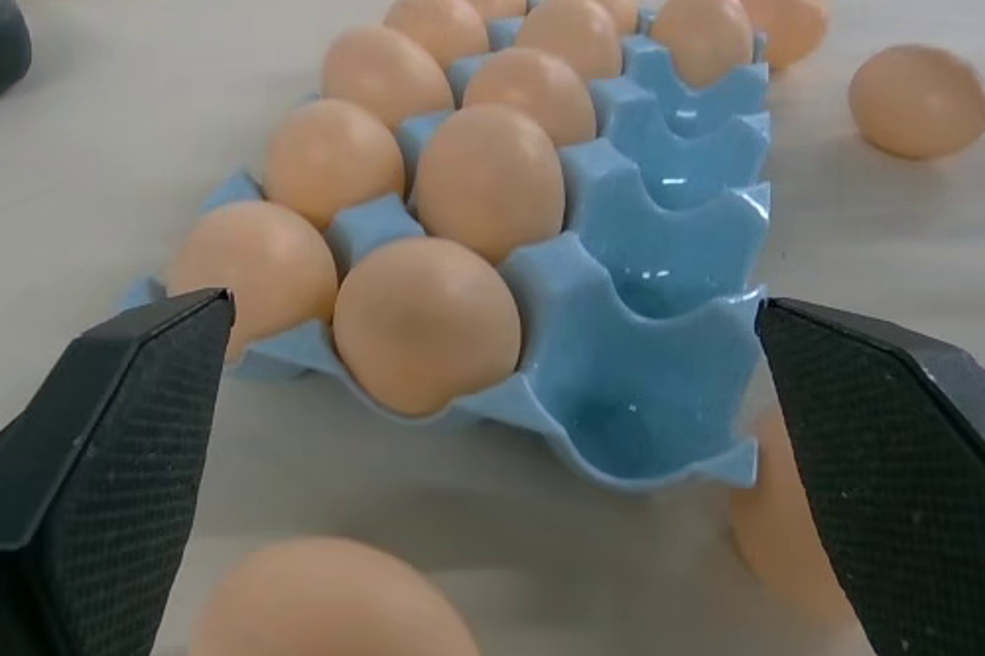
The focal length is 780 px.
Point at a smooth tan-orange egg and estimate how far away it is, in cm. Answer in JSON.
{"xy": [919, 99], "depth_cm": 26.8}
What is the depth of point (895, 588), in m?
0.072
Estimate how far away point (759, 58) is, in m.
0.298
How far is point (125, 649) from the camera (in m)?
0.070
